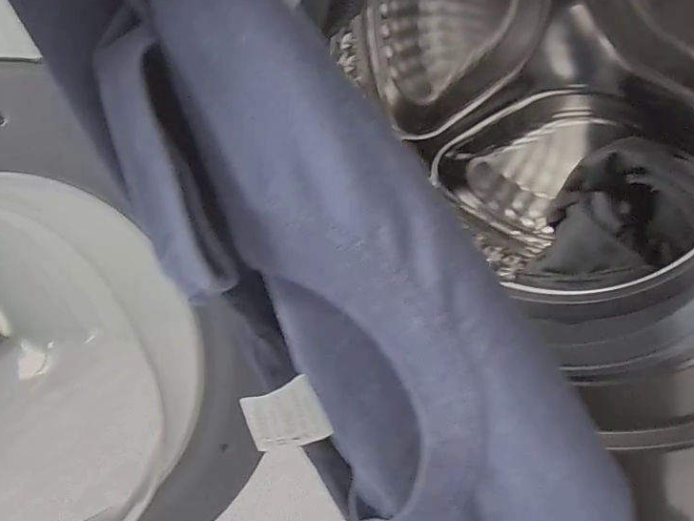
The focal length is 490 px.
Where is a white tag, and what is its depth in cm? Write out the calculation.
Pixel: (285, 421)
Endpoints: (251, 432), (319, 403)
Apparent size = sqrt((319 - 251)^2 + (432 - 403)^2) = 74 px
Real size ≈ 3.1 cm
Distance from the camera = focal length * real size / apparent size = 490 * 3.1 / 74 = 20.5 cm
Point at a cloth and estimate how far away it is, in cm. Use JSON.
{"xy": [641, 201], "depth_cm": 32.5}
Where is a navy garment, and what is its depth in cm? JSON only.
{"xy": [272, 186], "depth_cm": 16.0}
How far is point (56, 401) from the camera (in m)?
0.369
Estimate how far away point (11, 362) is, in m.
0.348
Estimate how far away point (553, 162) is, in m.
0.503
